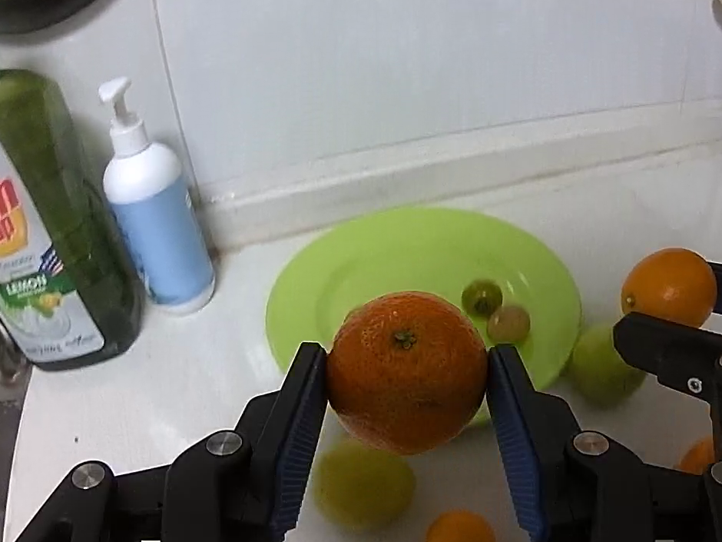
[request] To grasp the large orange, what opening width is needed?
[a] 37 millimetres
[b] 25 millimetres
[c] 16 millimetres
[reply] [a] 37 millimetres
[request] Distance, the large orange at (406,372) to the green apple at (604,367)?
[a] 117 millimetres
[b] 190 millimetres
[c] 73 millimetres
[reply] [b] 190 millimetres
[request] For the large orange and the green apple, which is farther from the camera?
[a] the large orange
[b] the green apple
[reply] [b] the green apple
